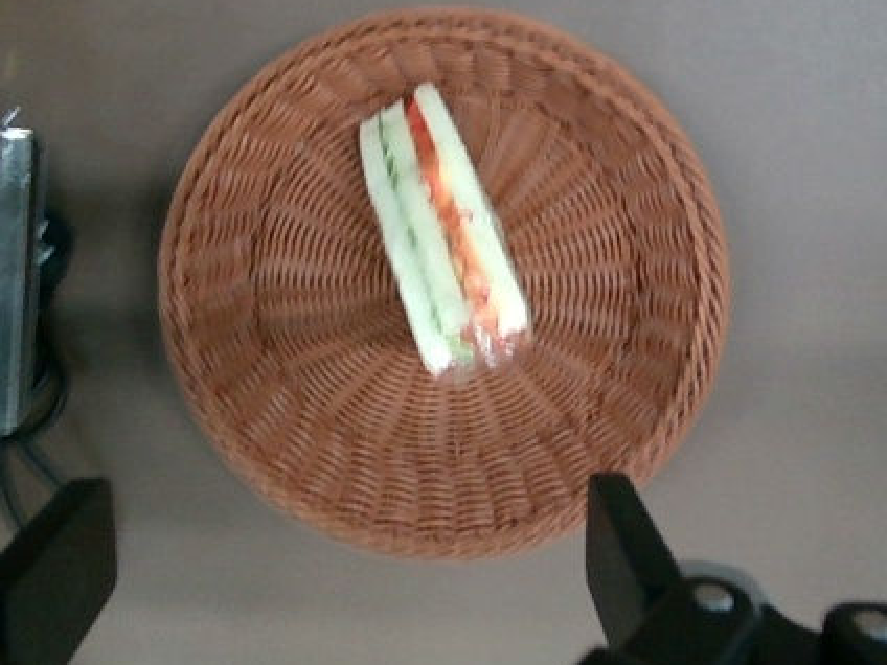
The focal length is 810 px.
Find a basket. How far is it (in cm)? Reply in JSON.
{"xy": [618, 398], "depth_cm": 45.7}
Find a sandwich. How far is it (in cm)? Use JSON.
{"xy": [442, 231], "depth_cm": 37.3}
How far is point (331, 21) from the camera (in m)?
0.449
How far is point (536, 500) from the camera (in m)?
0.452
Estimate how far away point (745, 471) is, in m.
0.492
